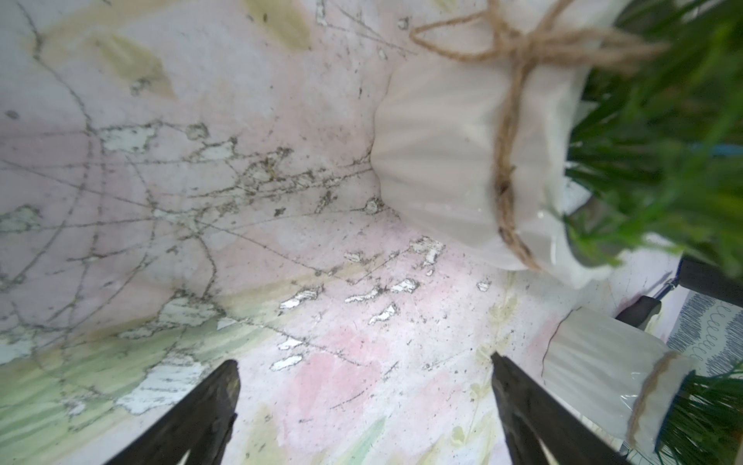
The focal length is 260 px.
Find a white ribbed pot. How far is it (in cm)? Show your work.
Location: (612, 370)
Endpoints: (589, 419), (640, 330)
Span in pixels = √((640 − 589)² + (419 − 330)²) = 103 px
True span ≈ 8.5 cm
Distance = focal length × true span / span in pixels = 260 × 8.5 / 103 = 21.5 cm
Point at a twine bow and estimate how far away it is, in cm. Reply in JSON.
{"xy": [548, 45], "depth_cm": 5.8}
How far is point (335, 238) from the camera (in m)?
0.126
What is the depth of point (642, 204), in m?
0.045
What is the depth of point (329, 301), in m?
0.132
